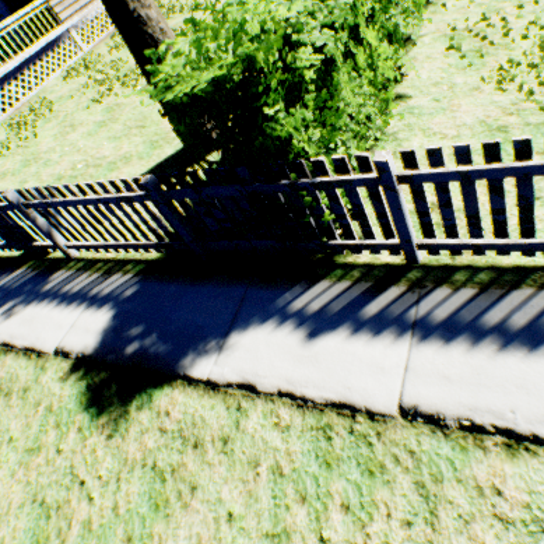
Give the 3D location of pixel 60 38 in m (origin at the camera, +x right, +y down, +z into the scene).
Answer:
(-7.39, -8.26, 15.46)

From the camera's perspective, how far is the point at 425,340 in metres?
3.56

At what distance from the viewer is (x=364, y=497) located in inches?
121

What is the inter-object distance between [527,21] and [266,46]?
5.24 m

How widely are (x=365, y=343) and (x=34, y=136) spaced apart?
11.3m

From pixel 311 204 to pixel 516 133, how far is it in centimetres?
260

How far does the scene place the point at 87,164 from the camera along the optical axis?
29.6 feet

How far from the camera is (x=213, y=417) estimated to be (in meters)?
3.96

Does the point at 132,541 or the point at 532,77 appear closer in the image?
the point at 132,541

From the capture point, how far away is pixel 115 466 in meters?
4.07

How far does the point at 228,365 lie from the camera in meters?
4.24

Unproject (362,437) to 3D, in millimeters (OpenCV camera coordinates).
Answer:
(664, 1162, 3315)

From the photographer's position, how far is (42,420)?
4.79 metres

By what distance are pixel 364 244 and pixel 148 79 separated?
4355mm

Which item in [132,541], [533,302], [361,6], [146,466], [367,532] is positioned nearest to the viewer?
[367,532]

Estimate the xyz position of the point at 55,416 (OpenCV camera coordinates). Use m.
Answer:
(-2.11, 1.38, 4.75)

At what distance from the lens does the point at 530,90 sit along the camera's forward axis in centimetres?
492

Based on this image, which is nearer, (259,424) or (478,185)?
(259,424)

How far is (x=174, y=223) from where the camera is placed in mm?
5008

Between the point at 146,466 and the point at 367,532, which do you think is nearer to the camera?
the point at 367,532

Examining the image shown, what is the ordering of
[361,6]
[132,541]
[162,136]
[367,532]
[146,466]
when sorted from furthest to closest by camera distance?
[162,136], [361,6], [146,466], [132,541], [367,532]

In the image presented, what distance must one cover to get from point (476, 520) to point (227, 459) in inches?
70.9

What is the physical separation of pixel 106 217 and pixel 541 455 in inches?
196
